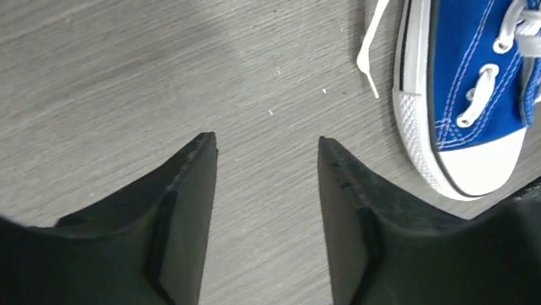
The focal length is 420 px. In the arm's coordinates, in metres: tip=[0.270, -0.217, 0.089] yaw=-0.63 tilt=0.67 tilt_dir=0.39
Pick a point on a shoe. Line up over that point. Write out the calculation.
Shoe: pixel (480, 42)
Going straight down, the gripper lands at: (209, 85)
Gap right in the picture ≈ 0.134 m
Gap up in the picture ≈ 0.021 m
Picture right, in the arm's axes = (cos(yaw), sin(yaw)) = (cos(-0.63), sin(-0.63)) = (0.808, -0.589)
Picture up, in the arm's axes = (-sin(yaw), cos(yaw)) = (0.589, 0.808)
Move = gap right × picture right + gap up × picture up = 0.134 × (0.808, -0.589) + 0.021 × (0.589, 0.808) = (0.121, -0.062) m
Target = tip + move = (0.270, -0.217) + (0.121, -0.062) = (0.391, -0.279) m
Distance to move = √(0.121² + (-0.062)²) = 0.136 m
Lined up already (within 0.02 m)? 0.136 ≥ 0.02, so no
